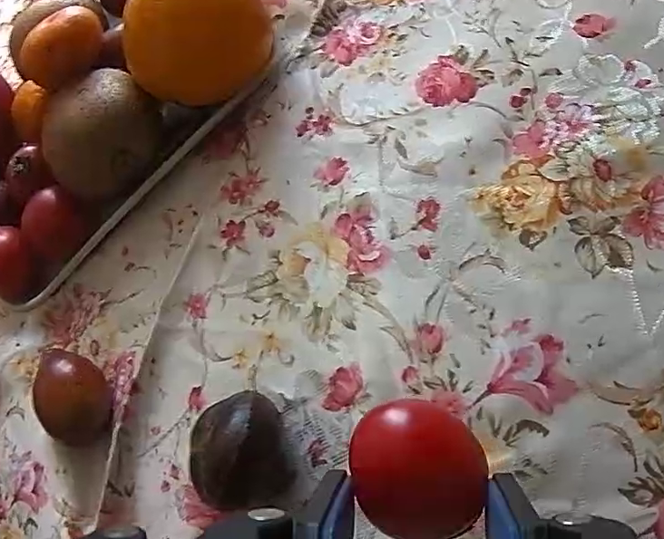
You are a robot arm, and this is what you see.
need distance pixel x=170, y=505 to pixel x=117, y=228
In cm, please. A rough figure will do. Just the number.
13
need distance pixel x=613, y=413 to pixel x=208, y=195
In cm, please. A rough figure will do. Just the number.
18
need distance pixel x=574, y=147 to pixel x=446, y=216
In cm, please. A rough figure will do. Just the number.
5
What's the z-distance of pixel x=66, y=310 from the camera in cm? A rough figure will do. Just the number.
30
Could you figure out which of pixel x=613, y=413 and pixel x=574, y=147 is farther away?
pixel x=574, y=147
